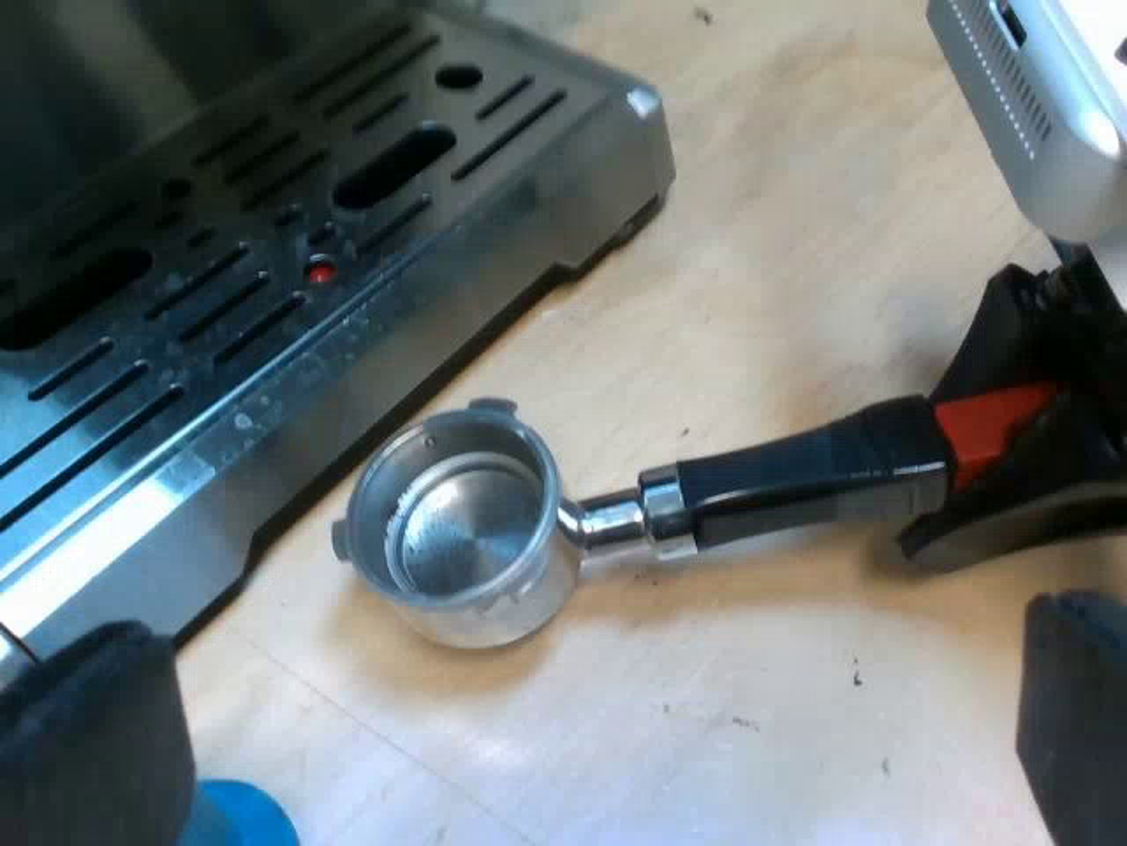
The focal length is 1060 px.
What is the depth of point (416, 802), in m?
0.298
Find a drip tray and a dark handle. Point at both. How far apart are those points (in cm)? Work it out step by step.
Drip tray: at (249, 298), depth ≈ 34.1 cm
Dark handle: at (874, 466), depth ≈ 28.4 cm
Difference in the image plane ≈ 19.0 cm
Depth difference = 34.1 − 28.4 = 5.7 cm
Distance = √(difference in the image plane² + depth difference²) = √(19.0² + 5.7²) = 19.8 cm
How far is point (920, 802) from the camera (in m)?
0.299
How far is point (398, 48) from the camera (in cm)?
43.0
